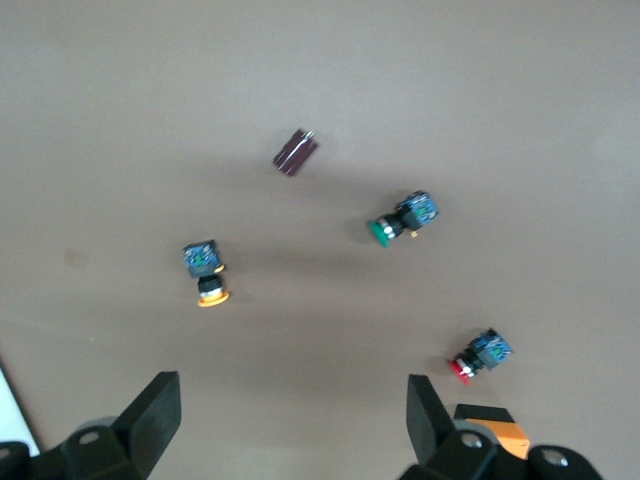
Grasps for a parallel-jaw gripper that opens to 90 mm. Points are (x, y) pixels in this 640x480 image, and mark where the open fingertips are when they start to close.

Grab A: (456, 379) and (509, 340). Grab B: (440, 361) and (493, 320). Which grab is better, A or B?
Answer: A

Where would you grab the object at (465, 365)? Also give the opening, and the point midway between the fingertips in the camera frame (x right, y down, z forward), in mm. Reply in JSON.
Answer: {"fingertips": [[451, 373], [505, 334]], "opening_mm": 90, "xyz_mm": [213, 155, 529]}

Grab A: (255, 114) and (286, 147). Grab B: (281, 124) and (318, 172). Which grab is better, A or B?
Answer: B

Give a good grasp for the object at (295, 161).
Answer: [[280, 137], [312, 168]]

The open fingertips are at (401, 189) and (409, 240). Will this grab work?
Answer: Yes

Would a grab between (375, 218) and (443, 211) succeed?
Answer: No

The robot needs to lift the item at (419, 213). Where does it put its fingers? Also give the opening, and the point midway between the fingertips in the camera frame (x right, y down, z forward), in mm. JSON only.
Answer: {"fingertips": [[390, 199], [417, 239]], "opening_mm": 62, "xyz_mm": [101, -27, 480]}

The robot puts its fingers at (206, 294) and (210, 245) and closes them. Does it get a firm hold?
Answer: No

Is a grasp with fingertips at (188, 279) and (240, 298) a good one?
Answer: Yes

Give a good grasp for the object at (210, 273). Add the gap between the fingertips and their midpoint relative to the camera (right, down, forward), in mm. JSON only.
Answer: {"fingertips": [[182, 265], [234, 275]], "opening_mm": 67, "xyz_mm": [-146, 37, 496]}

